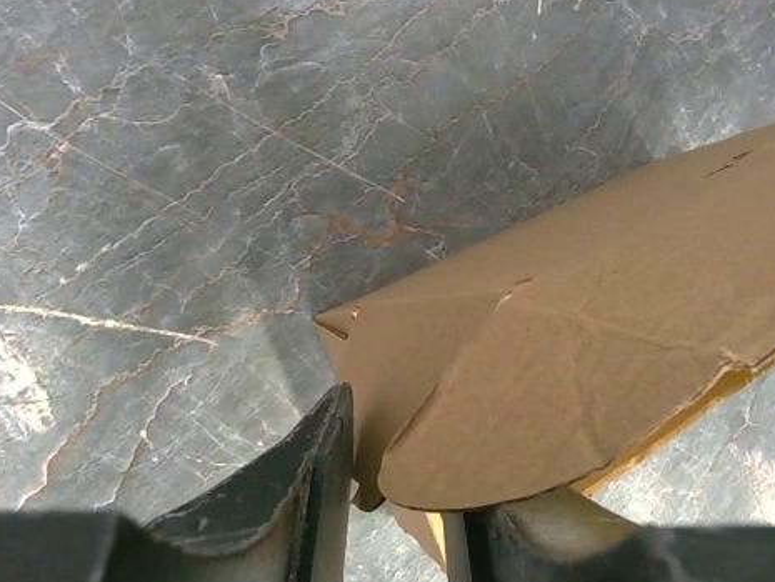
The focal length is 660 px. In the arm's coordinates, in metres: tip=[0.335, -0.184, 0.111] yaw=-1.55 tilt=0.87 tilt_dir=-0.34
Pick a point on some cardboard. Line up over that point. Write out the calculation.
Cardboard: at (532, 362)
Where the gripper would land: (290, 348)
Offset right in the image: about 0.004 m
Offset up in the image: about 0.015 m, after correcting for the viewing angle (in raw pixels, the point is below the landing spot)
Image right, in the arm's axes = (cos(yaw), sin(yaw)) = (cos(-1.55), sin(-1.55)) = (0.021, -1.000)
Image up, in the arm's axes = (-sin(yaw), cos(yaw)) = (1.000, 0.021)
Move = offset right * image right + offset up * image up = 0.004 * (0.021, -1.000) + 0.015 * (1.000, 0.021) = (0.015, -0.004) m
Target = tip + move = (0.335, -0.184) + (0.015, -0.004) = (0.350, -0.188) m
Distance to move = sqrt(0.015^2 + (-0.004)^2) = 0.016 m
Lined up before the move (within 0.02 m)? 0.016 < 0.02, so yes
